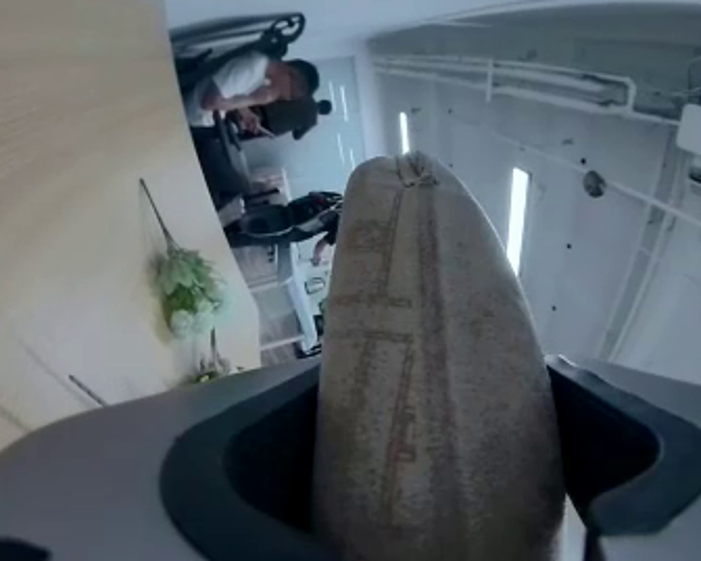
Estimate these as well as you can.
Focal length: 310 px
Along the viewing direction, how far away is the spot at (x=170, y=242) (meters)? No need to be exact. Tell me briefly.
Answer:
0.6 m, roughly.
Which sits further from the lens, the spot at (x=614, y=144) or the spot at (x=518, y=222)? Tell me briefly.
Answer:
the spot at (x=518, y=222)
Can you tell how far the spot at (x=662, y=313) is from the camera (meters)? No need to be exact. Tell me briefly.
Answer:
1.9 m or so.
